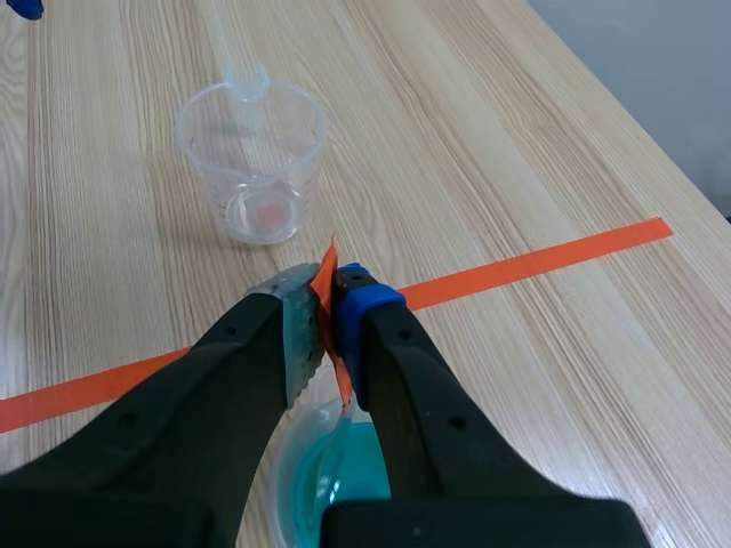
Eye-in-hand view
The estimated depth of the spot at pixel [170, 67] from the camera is 43 cm.
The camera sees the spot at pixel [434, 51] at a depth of 49 cm.
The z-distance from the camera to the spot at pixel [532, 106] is 46 cm.
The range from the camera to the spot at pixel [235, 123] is 36 cm.
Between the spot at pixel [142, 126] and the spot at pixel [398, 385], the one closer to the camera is the spot at pixel [398, 385].
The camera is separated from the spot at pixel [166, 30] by 46 cm.
